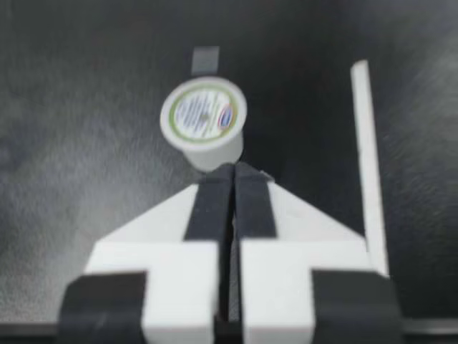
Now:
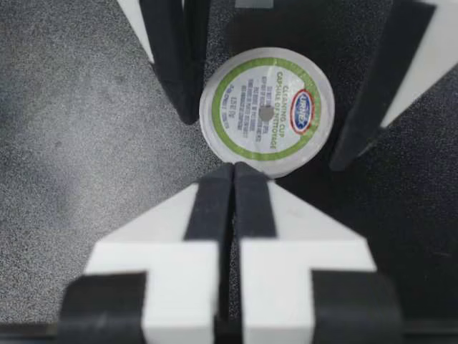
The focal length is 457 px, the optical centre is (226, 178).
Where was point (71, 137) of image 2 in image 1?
[75, 164]
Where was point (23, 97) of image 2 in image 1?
[40, 140]
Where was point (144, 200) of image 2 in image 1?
[129, 202]
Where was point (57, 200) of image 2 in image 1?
[64, 208]
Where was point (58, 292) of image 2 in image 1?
[63, 274]
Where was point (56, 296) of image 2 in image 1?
[61, 277]
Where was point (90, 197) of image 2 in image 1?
[89, 204]
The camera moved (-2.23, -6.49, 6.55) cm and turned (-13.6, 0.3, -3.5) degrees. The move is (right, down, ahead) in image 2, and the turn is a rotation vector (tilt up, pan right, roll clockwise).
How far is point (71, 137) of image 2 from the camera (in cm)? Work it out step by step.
In image 1: (75, 164)
Lens distortion: small
Without the rotation = (75, 164) rotated by (13.6, -0.3, 3.5) degrees = (71, 43)
Disparity in y = 43 - 137 = -94 px
Pixels from centre = 43 - 178 = -135 px
Depth = (focal length · move down - pixels from centre · move ahead) / disparity = (457 · (-6.49) - (-135) · 6.55) / (-94) = (-2965.93 - (-884.25)) / (-94) = -2081.68 / (-94) = 22.1 cm
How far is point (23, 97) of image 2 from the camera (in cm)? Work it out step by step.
In image 1: (40, 140)
Lens distortion: small
Without the rotation = (40, 140) rotated by (13.6, -0.3, 3.5) degrees = (33, 14)
Disparity in y = 14 - 97 = -83 px
Pixels from centre = 14 - 178 = -164 px
Depth = (focal length · move down - pixels from centre · move ahead) / disparity = (457 · (-6.49) - (-164) · 6.55) / (-83) = (-2965.93 - (-1074.2)) / (-83) = -1891.73 / (-83) = 22.8 cm
